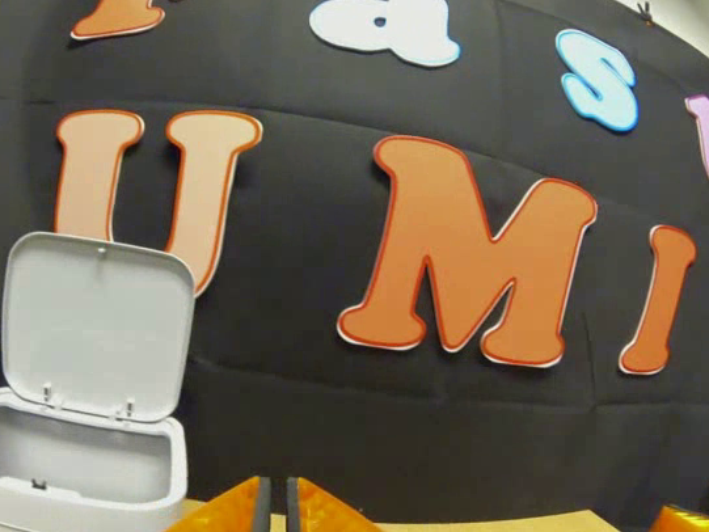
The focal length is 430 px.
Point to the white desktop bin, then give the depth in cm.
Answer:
(20,520), 17.1 cm

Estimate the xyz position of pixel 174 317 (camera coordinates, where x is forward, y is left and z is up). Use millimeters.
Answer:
(412, 189, -62)

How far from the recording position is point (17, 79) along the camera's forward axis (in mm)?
496

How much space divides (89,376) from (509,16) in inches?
35.69

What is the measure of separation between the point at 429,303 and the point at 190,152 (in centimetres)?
40.8

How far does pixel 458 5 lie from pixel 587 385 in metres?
0.77

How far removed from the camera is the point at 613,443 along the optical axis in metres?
0.64

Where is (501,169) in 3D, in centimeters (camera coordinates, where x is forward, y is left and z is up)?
(58.4, -22.2, 16.1)

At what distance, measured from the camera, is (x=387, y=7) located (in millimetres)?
579

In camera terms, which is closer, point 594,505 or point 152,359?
point 152,359

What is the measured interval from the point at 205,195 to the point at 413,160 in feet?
0.95

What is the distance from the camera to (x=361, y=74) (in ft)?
1.86

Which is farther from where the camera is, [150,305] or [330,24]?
[330,24]

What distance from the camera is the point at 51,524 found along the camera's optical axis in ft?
0.59

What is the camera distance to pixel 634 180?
2.065 feet

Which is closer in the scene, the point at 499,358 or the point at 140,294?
the point at 140,294

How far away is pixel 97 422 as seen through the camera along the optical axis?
14.72 inches

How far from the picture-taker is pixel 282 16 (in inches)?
22.33
